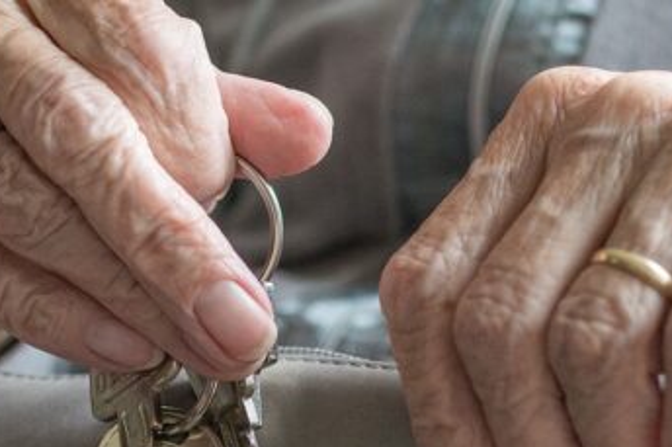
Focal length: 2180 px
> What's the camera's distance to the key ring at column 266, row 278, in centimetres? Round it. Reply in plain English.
Along the camera's viewing axis, the key ring at column 266, row 278 is 46 cm out.
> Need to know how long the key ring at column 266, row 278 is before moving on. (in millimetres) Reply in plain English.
A ruler laid along the key ring at column 266, row 278 would read about 55 mm.
